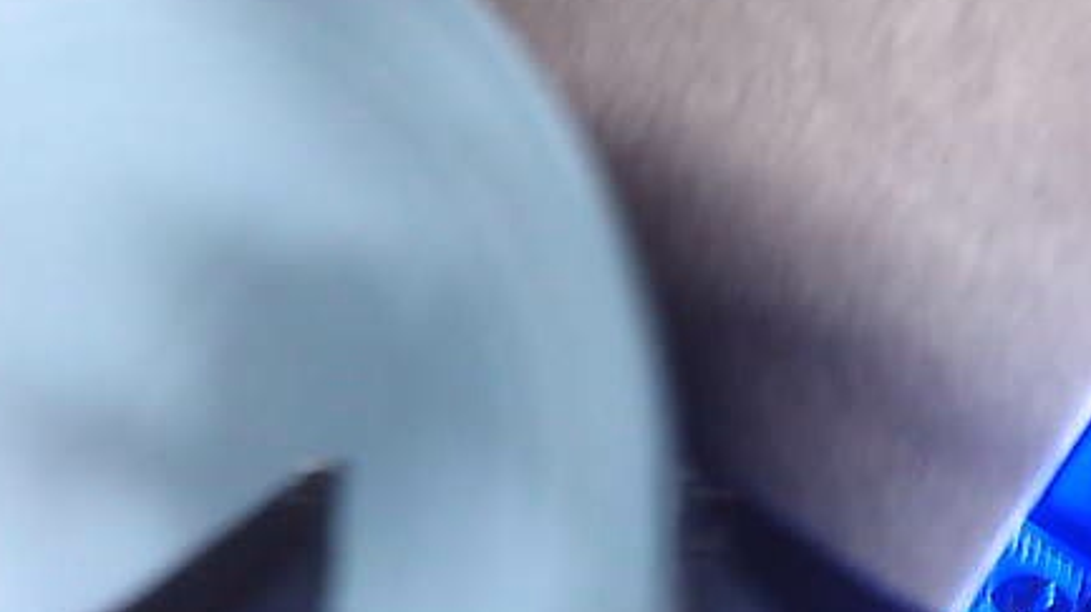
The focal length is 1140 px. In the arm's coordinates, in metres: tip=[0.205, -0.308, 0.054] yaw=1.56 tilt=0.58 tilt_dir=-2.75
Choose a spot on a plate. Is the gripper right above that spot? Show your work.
Plate: pixel (127, 190)
Spot straight below the gripper: (573, 488)
Gap right in the image ≈ -0.078 m
Gap up in the image ≈ 0.050 m
Image right, in the arm's axes = (cos(yaw), sin(yaw)) = (cos(1.56), sin(1.56)) = (0.011, 1.000)
Image up, in the arm's axes = (-sin(yaw), cos(yaw)) = (-1.000, 0.011)
Move = gap right × image right + gap up × image up = -0.078 × (0.011, 1.000) + 0.050 × (-1.000, 0.011) = (-0.051, -0.077) m
Goal = tip + move = (0.205, -0.308) + (-0.051, -0.077) = (0.154, -0.385) m
Length of the move = √((-0.051)² + (-0.077)²) = 0.092 m
Lined up (within 0.02 m)? 0.092 ≥ 0.02, so no
